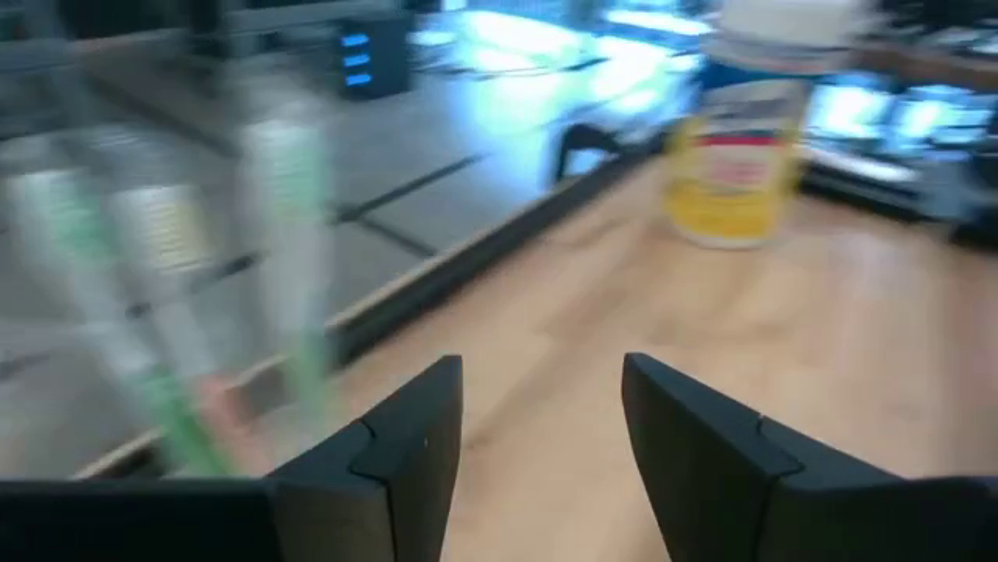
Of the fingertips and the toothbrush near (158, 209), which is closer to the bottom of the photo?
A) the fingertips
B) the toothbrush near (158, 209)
A
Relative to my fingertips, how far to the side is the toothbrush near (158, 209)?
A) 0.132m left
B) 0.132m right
A
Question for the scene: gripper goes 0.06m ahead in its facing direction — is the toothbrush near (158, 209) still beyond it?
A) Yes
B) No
A
